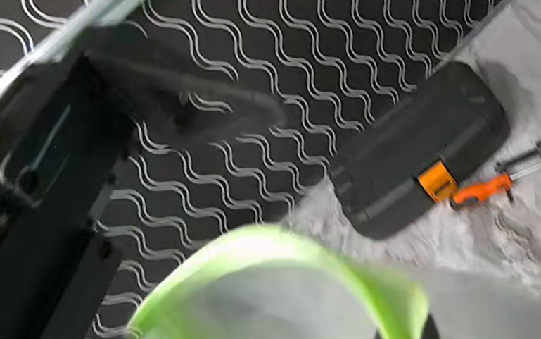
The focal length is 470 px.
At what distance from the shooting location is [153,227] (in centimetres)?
80.3

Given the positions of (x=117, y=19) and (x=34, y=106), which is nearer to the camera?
(x=34, y=106)

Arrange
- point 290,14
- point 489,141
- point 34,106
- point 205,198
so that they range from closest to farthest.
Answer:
1. point 34,106
2. point 489,141
3. point 290,14
4. point 205,198

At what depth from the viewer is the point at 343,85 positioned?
780 millimetres

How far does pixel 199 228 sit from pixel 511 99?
517mm

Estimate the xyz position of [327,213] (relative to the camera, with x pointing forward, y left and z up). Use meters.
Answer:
(0.757, -0.091, -0.061)

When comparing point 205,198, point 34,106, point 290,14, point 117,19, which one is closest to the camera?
point 34,106

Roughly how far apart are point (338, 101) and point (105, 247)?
605mm

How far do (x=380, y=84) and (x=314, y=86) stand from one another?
0.404 feet

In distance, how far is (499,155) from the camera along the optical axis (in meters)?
0.585

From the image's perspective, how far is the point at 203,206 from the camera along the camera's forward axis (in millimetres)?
813

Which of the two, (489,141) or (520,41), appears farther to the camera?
(520,41)

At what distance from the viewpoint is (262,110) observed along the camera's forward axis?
0.674ft

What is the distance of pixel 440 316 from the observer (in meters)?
0.386

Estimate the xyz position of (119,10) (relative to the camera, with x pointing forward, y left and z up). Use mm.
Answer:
(605, 169, 177)

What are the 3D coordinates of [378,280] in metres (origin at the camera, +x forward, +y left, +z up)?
(0.096, -0.022, -0.020)

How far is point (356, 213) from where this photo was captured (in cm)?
62.5

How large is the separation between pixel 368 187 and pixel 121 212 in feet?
1.164

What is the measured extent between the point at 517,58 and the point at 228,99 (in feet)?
1.943

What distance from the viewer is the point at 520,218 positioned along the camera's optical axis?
525mm

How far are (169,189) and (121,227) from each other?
3.01 inches

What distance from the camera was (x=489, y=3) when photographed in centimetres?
78.1

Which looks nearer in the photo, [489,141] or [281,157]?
[489,141]
